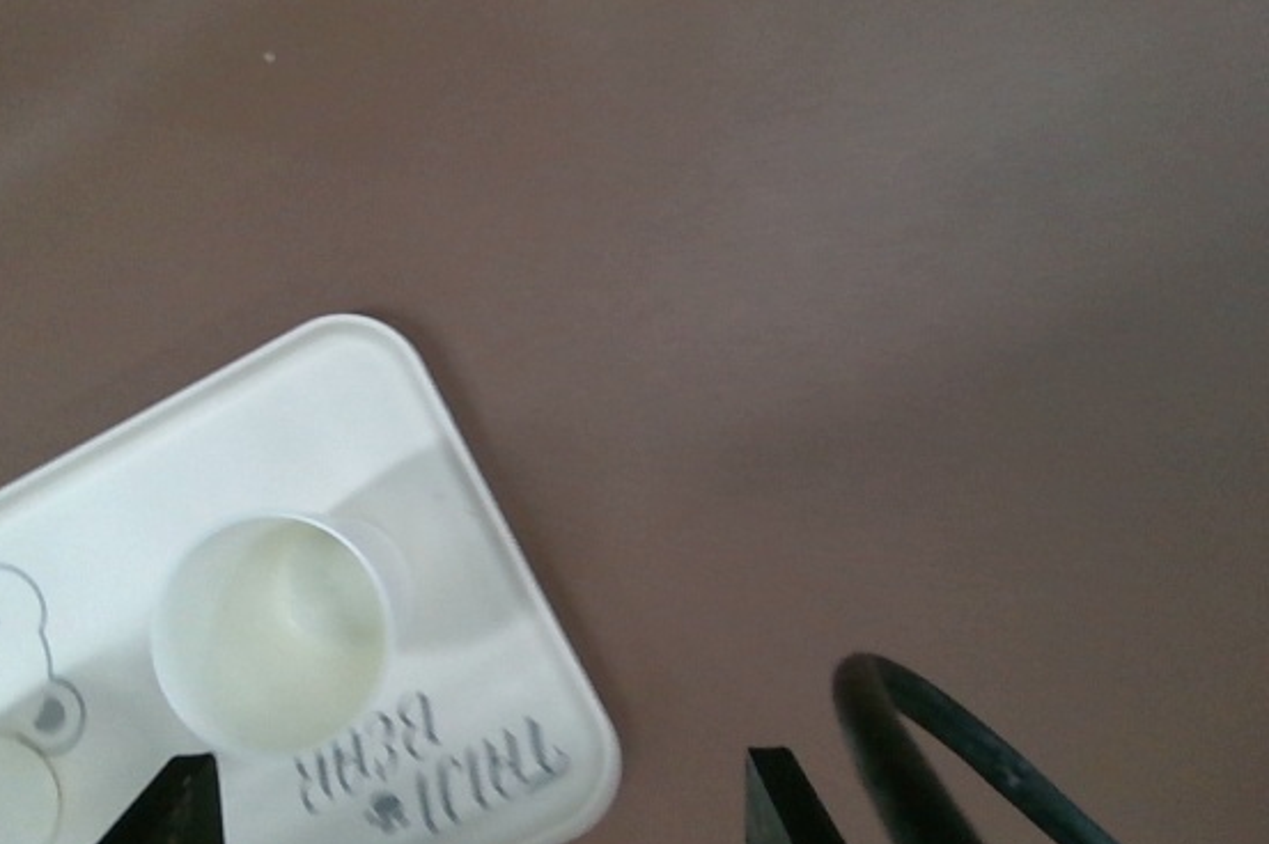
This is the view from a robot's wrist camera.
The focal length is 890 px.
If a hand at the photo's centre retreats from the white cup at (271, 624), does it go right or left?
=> Right
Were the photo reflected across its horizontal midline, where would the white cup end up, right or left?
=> Left
